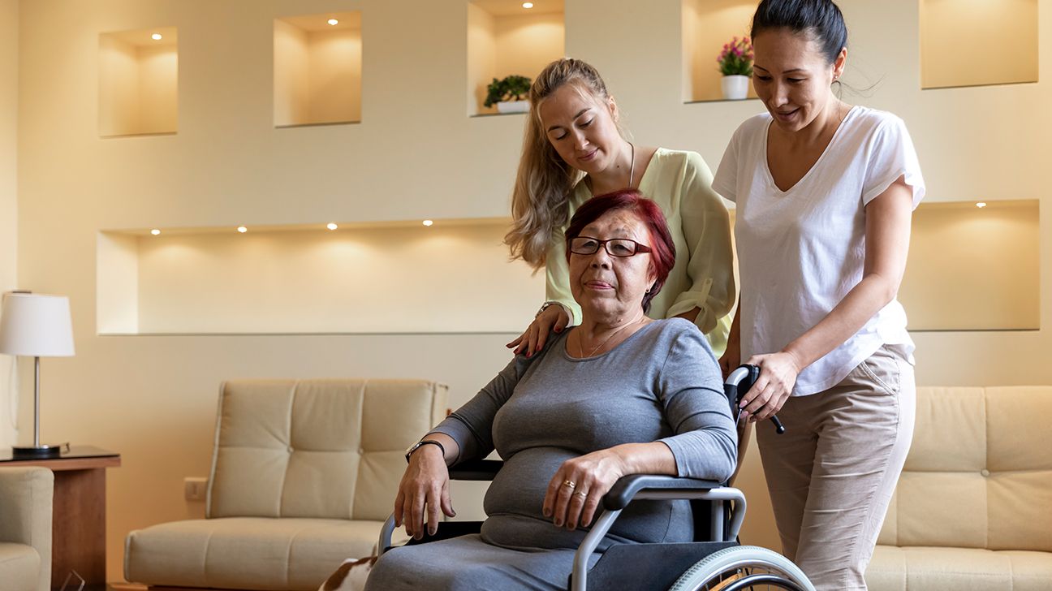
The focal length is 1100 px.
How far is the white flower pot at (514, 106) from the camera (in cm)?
478.1
